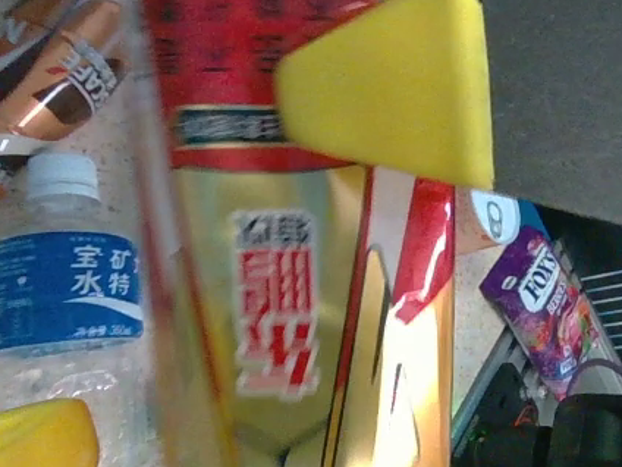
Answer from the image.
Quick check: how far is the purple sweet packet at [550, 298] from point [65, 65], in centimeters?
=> 48.9
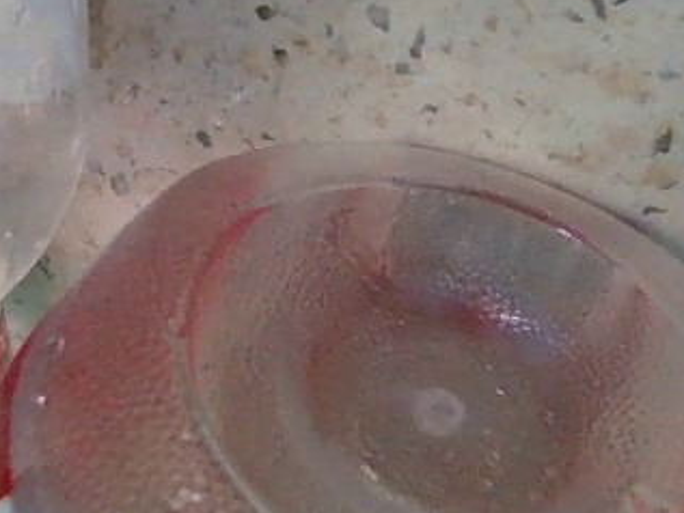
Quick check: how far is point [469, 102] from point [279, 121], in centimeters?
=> 2.5
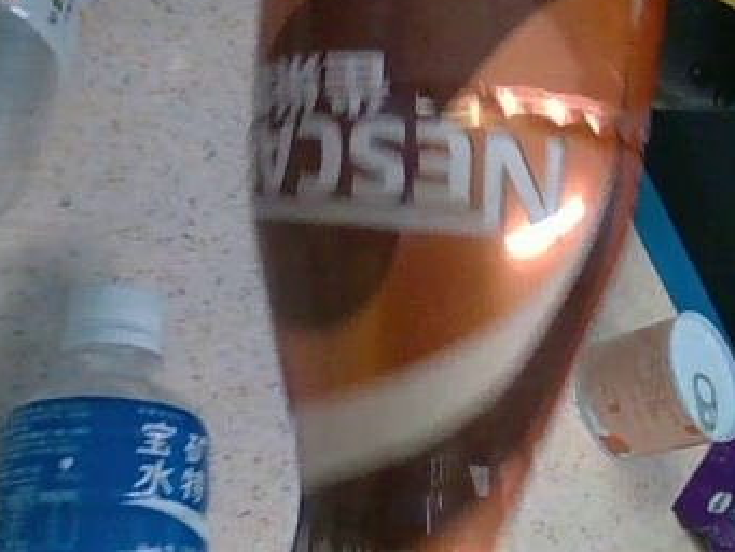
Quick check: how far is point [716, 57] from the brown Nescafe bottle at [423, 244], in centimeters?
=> 10.2
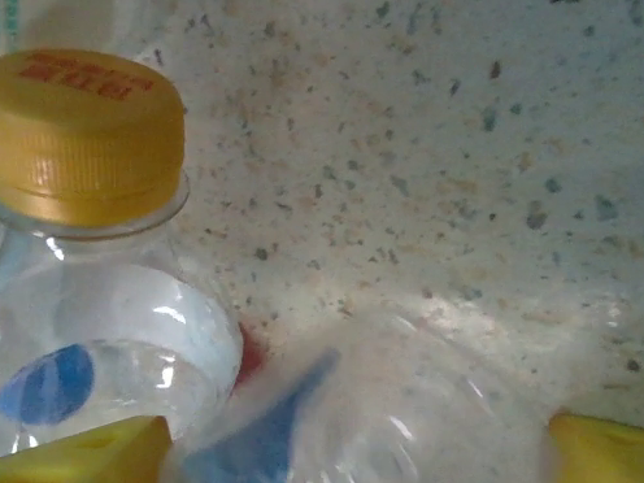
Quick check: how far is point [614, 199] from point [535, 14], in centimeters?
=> 2.7
